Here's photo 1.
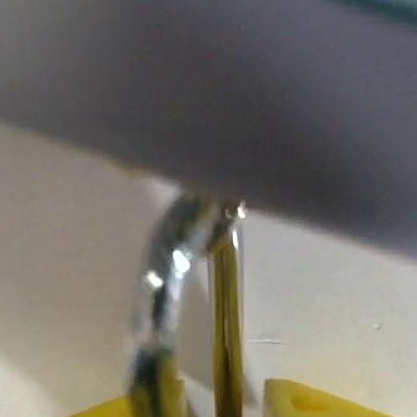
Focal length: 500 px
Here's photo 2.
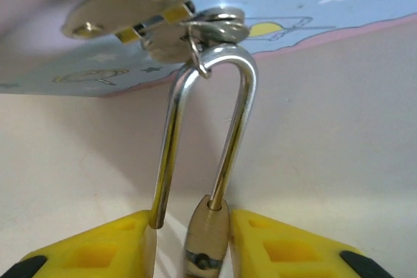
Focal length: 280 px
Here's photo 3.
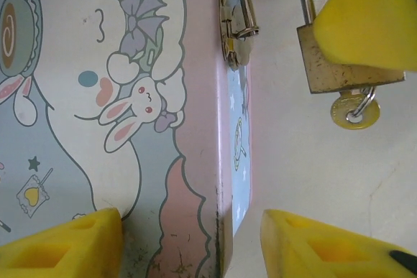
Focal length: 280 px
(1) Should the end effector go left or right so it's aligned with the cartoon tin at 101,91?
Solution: left
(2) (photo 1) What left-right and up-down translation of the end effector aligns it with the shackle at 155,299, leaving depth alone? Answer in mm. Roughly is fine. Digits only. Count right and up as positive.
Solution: -13, +17
